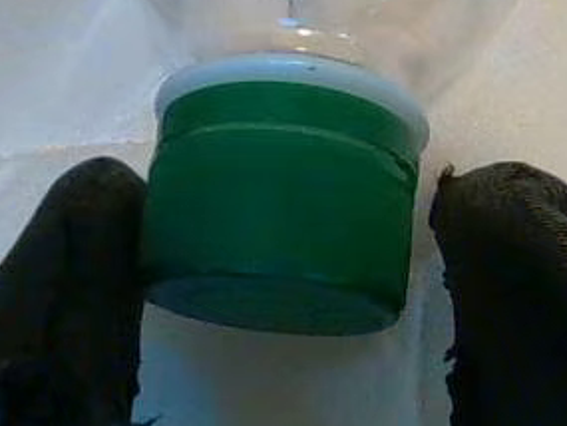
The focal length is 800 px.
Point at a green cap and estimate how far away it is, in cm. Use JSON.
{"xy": [285, 215], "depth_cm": 7.9}
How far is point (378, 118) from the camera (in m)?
0.088
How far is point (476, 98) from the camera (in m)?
0.106
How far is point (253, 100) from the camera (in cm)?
8.4
